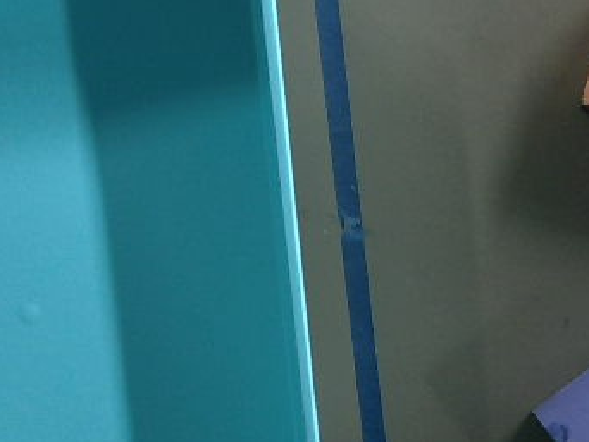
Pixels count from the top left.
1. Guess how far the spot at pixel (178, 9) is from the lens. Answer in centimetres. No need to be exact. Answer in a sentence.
The estimated depth of the spot at pixel (178, 9) from the camera is 34 cm.
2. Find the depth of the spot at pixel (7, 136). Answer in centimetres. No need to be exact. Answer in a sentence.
From where the picture was taken, the spot at pixel (7, 136) is about 35 cm away.
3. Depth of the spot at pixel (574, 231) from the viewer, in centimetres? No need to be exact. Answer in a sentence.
Along the camera's viewing axis, the spot at pixel (574, 231) is 35 cm out.
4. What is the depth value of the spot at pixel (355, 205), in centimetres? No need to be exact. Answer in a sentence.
The spot at pixel (355, 205) is at a depth of 35 cm.
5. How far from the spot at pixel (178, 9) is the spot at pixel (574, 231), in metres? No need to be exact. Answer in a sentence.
The vector from the spot at pixel (574, 231) to the spot at pixel (178, 9) has a length of 0.19 m.
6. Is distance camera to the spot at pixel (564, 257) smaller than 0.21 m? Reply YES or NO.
NO
